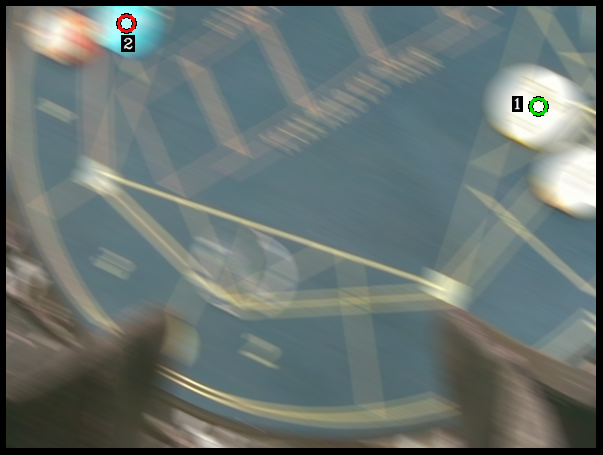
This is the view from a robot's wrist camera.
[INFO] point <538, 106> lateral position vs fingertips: 15.0cm to the right
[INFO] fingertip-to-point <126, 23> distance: 34.8cm
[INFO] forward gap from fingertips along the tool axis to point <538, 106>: 18.9cm
